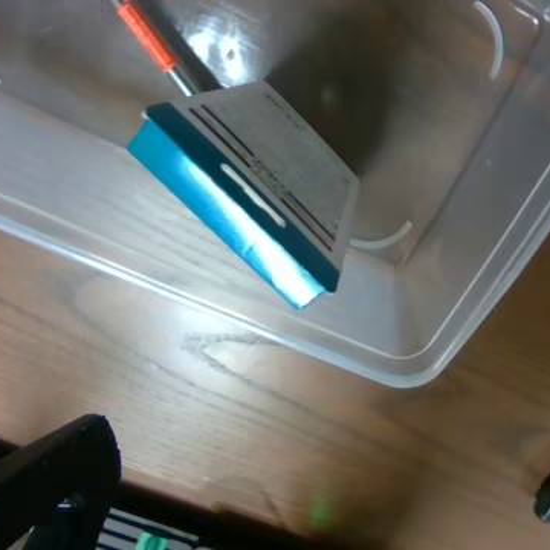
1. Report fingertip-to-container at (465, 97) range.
22.6 centimeters
